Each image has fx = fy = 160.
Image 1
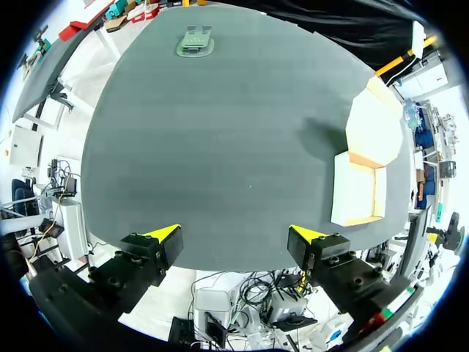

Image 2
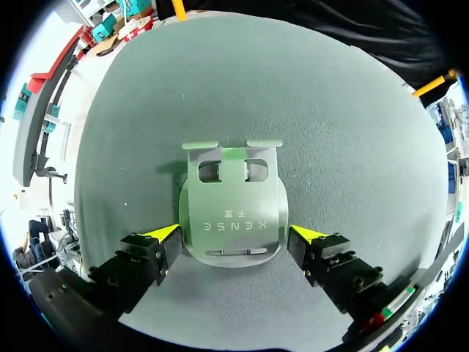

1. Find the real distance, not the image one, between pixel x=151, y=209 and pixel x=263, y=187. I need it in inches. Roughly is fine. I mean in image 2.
4
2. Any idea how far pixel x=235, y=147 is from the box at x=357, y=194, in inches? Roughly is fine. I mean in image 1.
12
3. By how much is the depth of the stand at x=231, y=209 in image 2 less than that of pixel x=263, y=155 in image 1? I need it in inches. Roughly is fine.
6
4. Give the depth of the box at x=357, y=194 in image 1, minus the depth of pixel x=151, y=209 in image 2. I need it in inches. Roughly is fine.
7
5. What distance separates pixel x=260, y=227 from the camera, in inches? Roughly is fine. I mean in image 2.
4
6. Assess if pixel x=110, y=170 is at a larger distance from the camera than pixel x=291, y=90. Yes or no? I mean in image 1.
No.
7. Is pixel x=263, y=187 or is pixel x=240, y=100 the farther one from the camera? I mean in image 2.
pixel x=240, y=100
